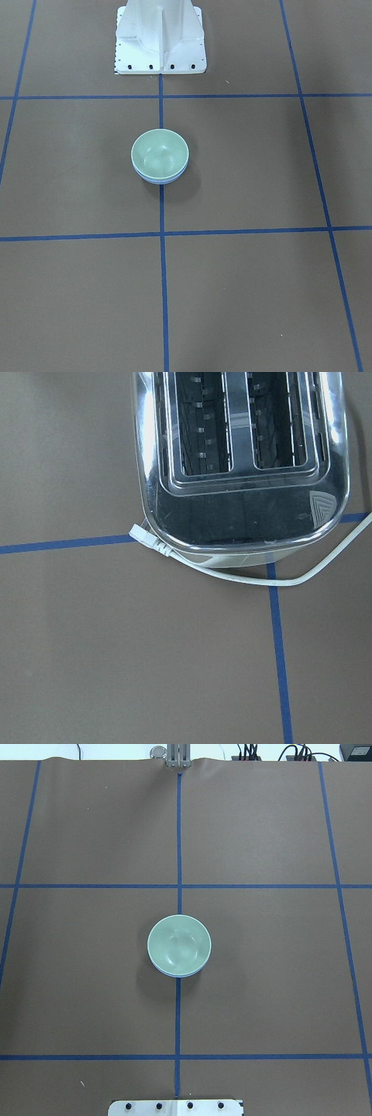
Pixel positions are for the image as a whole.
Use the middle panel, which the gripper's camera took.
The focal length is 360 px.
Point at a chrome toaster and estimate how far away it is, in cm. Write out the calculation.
Location: (240, 458)
Endpoints: (138, 470), (348, 470)
Size in the image = 348 − 138 = 210 px
Actual size ≈ 14.9 cm
Distance from the camera = focal length × actual size / size in the image = 360 × 14.9 / 210 = 25.5 cm
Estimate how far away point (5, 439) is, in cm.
46.7
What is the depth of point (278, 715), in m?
0.412
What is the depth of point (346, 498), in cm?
25.0
